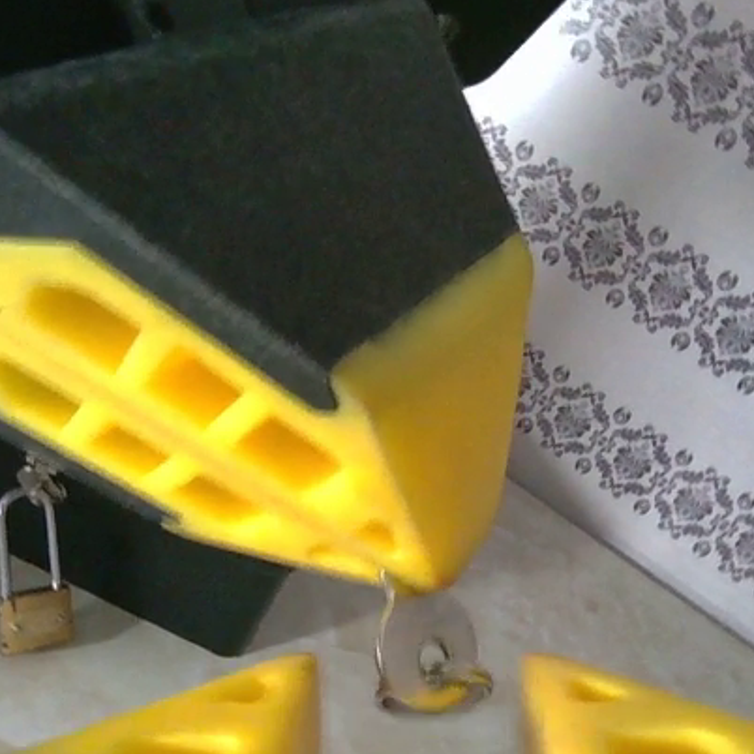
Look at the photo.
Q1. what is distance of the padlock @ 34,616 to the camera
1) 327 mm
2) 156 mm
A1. 1

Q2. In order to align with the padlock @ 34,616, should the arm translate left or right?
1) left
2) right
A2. 1

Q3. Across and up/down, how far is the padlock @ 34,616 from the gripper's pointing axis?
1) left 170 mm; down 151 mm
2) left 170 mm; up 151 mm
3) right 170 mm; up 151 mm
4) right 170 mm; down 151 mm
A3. 1

